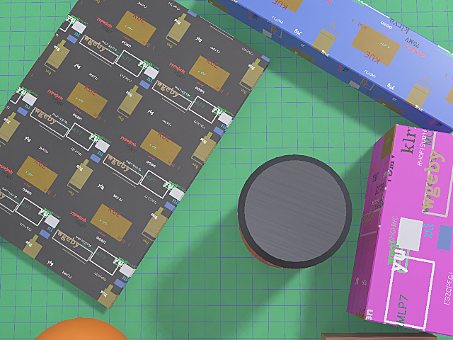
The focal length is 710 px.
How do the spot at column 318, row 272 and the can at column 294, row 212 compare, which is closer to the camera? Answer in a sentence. When the spot at column 318, row 272 and the can at column 294, row 212 are compared by distance to the camera, the closer is the can at column 294, row 212.
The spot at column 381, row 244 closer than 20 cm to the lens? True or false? False
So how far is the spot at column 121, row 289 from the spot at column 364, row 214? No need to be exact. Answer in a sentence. The spot at column 121, row 289 and the spot at column 364, row 214 sit about 19 cm from each other.
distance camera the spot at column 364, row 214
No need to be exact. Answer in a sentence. The spot at column 364, row 214 lies at roughly 51 cm from the camera.
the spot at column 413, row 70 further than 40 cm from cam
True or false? True
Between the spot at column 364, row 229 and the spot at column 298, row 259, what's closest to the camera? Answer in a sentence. Between the spot at column 364, row 229 and the spot at column 298, row 259, the one that comes first in depth is the spot at column 298, row 259.
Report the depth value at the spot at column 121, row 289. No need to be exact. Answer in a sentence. Looking through the camera, the spot at column 121, row 289 is about 52 cm away.
